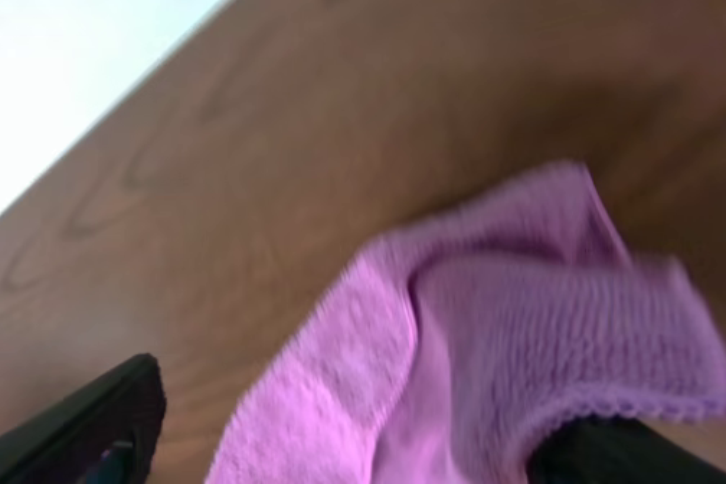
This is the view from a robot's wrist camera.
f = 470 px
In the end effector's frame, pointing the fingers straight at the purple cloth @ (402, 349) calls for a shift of 3 cm to the right and 8 cm down.
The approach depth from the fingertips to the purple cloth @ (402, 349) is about 11 cm.
